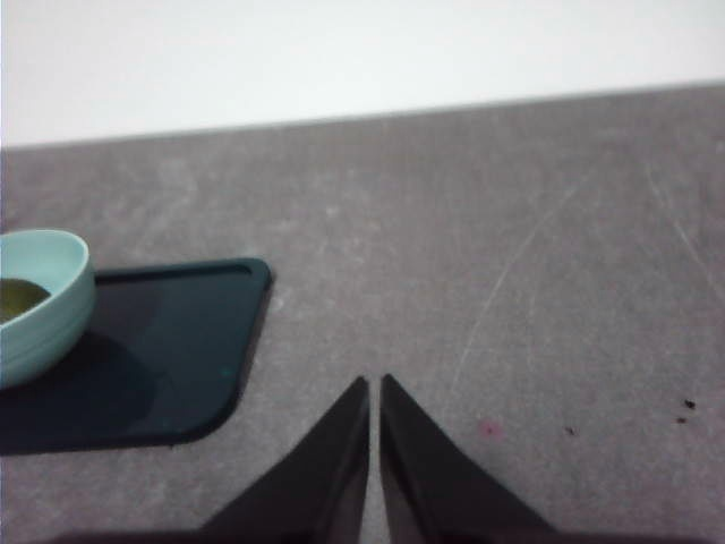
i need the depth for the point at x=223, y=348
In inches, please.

That's 12.2 inches.

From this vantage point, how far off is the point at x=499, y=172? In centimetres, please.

Estimated at 49.2 centimetres.

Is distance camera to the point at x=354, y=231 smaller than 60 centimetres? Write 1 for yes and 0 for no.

1

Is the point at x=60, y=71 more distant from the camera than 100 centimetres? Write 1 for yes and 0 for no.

0

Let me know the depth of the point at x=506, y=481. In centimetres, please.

Roughly 22.5 centimetres.

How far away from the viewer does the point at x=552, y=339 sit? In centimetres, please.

It's roughly 29.6 centimetres from the lens.

